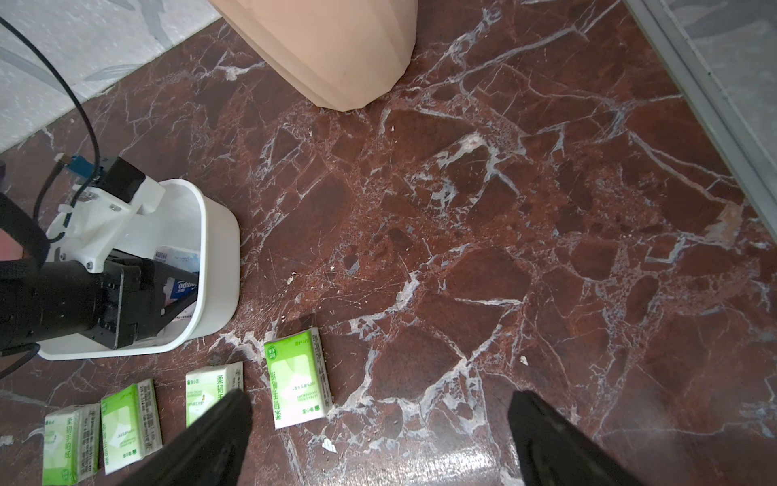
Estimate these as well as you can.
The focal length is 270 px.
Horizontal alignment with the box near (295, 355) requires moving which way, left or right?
Left.
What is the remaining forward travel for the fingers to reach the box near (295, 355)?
Roughly 126mm.
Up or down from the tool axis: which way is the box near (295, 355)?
Down.
